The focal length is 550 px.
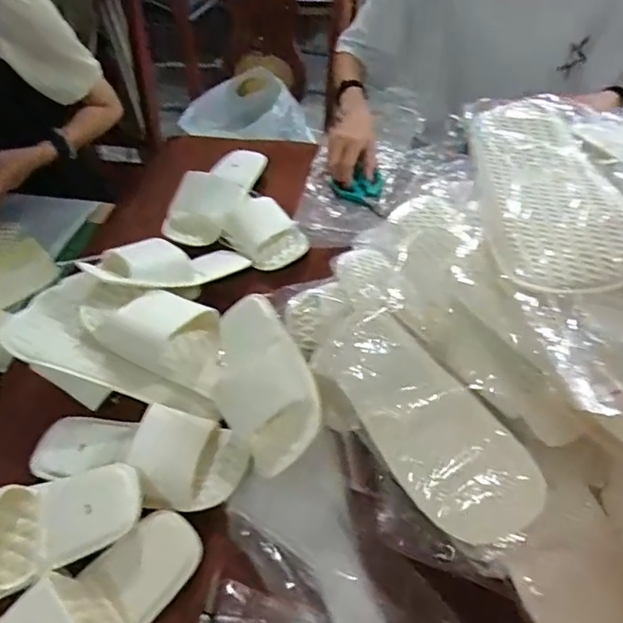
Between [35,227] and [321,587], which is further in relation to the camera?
[35,227]

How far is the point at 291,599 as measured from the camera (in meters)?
0.51

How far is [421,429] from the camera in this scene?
48.1cm

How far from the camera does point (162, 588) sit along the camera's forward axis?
0.52m

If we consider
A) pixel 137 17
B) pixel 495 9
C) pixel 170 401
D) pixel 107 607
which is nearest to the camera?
pixel 107 607

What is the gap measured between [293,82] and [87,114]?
532 millimetres

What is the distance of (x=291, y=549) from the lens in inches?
21.01

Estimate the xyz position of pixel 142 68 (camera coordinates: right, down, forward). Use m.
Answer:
(-0.448, -0.642, 1.453)

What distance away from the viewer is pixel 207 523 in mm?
553

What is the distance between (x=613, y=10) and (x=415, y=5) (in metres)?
0.32

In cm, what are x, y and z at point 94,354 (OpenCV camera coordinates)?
(-25.0, 5.0, 63.2)

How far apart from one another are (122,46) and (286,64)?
1.442 ft

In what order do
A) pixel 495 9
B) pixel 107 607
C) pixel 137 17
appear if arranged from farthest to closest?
1. pixel 137 17
2. pixel 495 9
3. pixel 107 607

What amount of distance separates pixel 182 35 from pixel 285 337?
105.2 centimetres

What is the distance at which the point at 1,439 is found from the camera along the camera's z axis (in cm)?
65.1

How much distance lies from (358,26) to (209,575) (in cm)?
96.3

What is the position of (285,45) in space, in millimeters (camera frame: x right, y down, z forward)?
(-65, -668, 1380)

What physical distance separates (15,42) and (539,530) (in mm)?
1093

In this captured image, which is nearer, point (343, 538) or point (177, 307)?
point (343, 538)

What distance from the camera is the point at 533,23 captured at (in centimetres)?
94.5

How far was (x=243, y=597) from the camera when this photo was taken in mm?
514

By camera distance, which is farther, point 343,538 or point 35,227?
point 35,227

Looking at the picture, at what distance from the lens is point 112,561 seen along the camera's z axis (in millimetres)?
538
